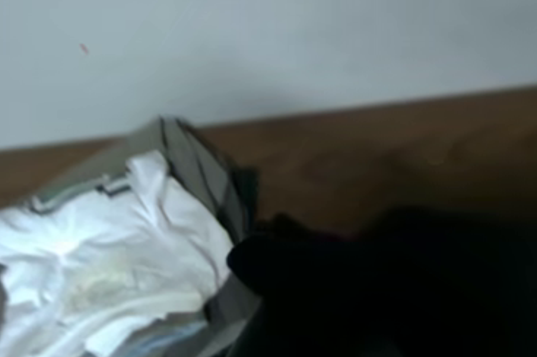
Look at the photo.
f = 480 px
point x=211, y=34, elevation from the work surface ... 17 centimeters
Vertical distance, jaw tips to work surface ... 45 centimeters
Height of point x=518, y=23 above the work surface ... 13 centimeters
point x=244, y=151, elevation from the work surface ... 0 centimeters
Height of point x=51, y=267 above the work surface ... 10 centimeters
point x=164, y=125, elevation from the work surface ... 8 centimeters
